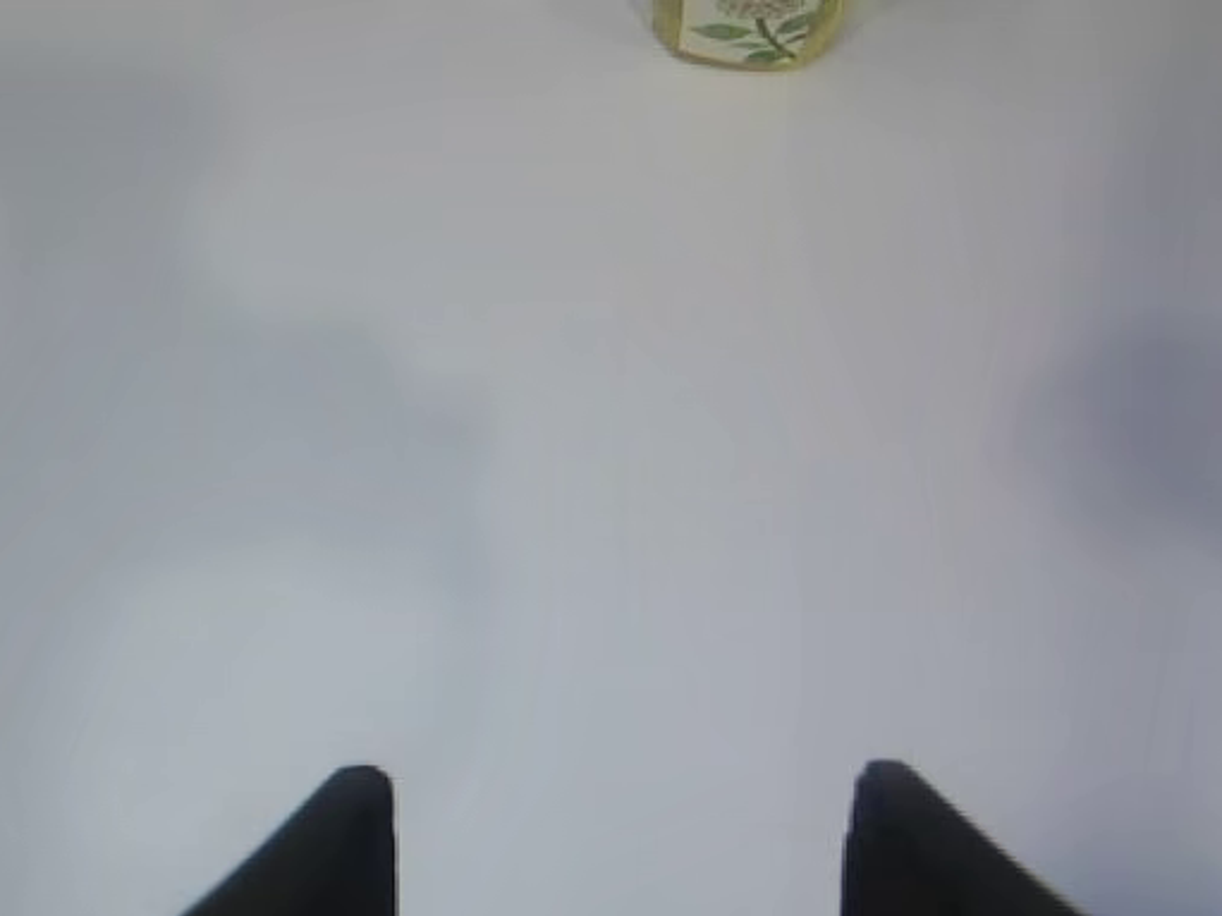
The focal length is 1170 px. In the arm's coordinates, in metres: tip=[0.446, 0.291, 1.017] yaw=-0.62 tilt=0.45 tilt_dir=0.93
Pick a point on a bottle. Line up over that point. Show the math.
Bottle: at (730, 34)
Going straight down, the gripper lands at: (596, 707)
Gap right in the picture: about 0.039 m
Gap up in the picture: about 0.206 m
Picture right, in the arm's axes = (cos(yaw), sin(yaw)) = (cos(-0.62), sin(-0.62)) = (0.814, -0.581)
Picture up, in the arm's axes = (-sin(yaw), cos(yaw)) = (0.581, 0.814)
Move = gap right * picture right + gap up * picture up = 0.039 * (0.814, -0.581) + 0.206 * (0.581, 0.814) = (0.151, 0.145) m
Goal = tip + move = (0.446, 0.291) + (0.151, 0.145) = (0.597, 0.436) m
Distance to move = sqrt(0.151^2 + 0.145^2) = 0.209 m
Already lined up (within 0.02 m)? 0.209 >= 0.02, so no
